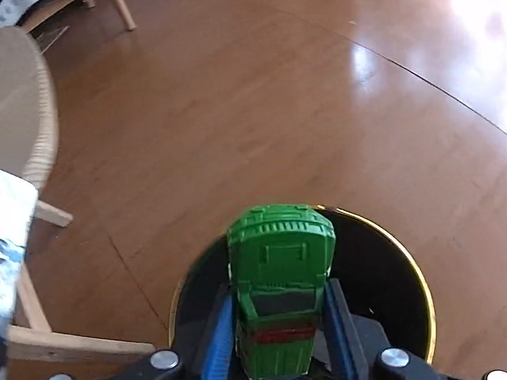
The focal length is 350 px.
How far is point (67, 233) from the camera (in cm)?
70.7
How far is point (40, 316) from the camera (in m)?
0.40
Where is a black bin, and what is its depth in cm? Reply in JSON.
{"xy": [398, 291], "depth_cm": 35.2}
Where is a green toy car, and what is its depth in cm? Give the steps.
Location: (278, 285)
Edges: (232, 293), (323, 291)
Apparent size = sqrt((323 - 232)^2 + (293 - 291)^2) = 91 px
Physical size: about 3.1 cm
Distance = focal length * physical size / apparent size = 350 * 3.1 / 91 = 11.9 cm
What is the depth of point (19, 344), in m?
0.30
